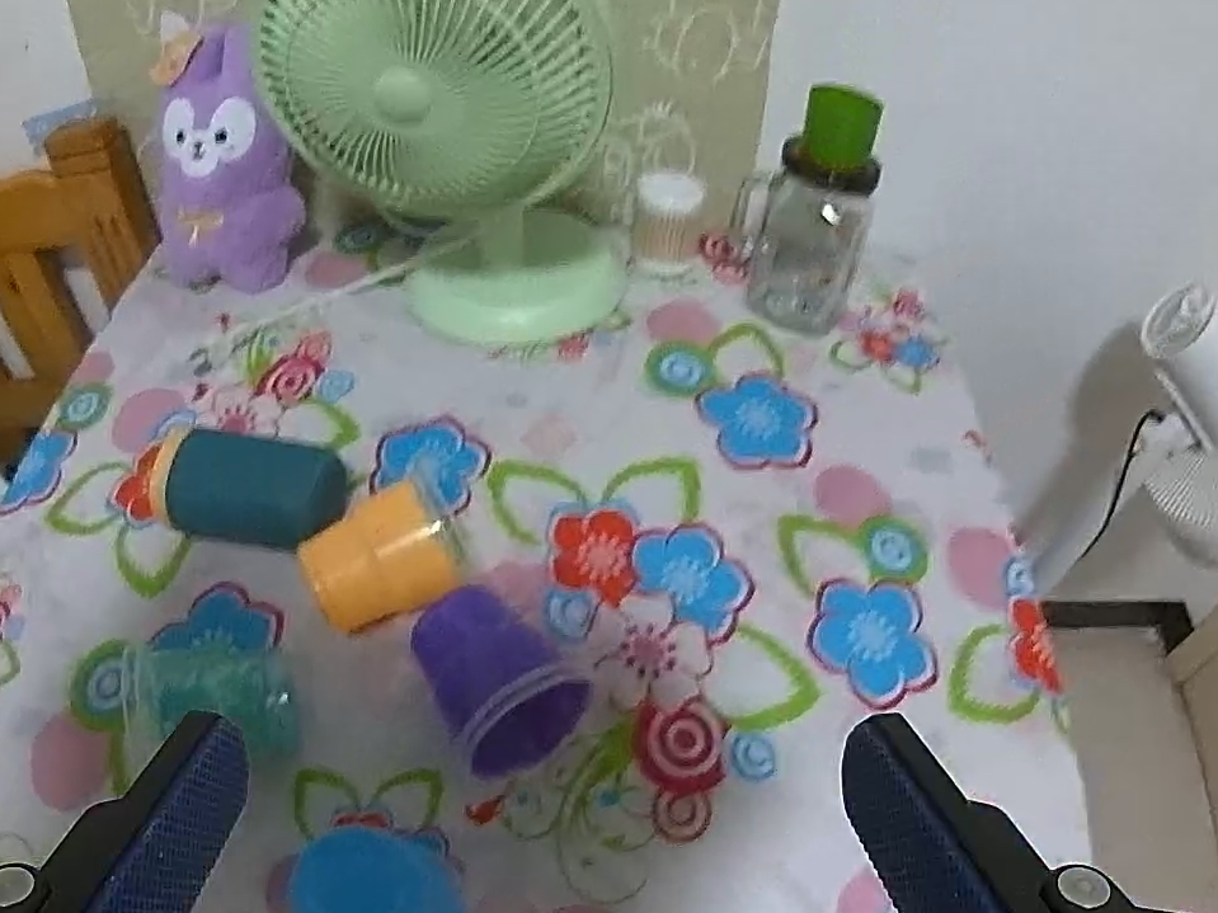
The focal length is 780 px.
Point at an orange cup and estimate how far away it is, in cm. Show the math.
Location: (390, 556)
Edges: (312, 591), (450, 525)
Apparent size = sqrt((450 - 312)**2 + (591 - 525)**2) = 153 px
Real size ~ 7.8 cm
Depth = focal length * real size / apparent size = 780 * 7.8 / 153 = 39.8 cm
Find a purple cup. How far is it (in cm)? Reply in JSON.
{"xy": [509, 700], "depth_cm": 31.9}
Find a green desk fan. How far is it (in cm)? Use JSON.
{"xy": [432, 46], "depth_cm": 35.1}
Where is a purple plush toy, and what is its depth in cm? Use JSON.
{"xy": [234, 207], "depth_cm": 56.2}
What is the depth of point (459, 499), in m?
0.479
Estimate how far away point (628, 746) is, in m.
0.382
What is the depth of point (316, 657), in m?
0.413
